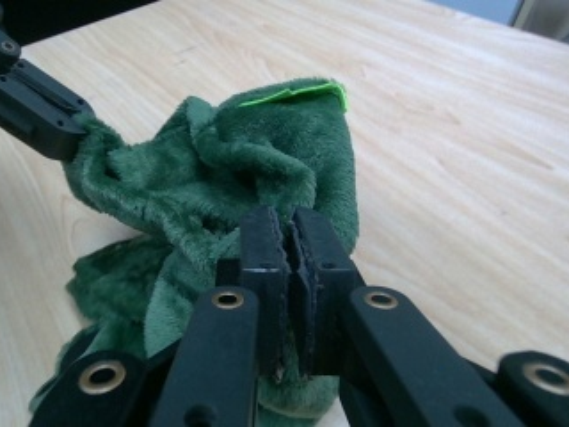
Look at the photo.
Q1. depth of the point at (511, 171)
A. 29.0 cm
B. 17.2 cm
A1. A

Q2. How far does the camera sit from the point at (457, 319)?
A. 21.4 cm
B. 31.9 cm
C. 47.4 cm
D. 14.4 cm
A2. A

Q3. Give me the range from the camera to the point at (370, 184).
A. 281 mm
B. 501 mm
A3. A

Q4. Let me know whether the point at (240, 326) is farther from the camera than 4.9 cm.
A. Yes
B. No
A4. A

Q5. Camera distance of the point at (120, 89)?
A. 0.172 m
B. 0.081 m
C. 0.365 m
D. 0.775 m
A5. C

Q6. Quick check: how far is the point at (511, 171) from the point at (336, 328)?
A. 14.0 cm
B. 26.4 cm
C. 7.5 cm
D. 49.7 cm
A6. B

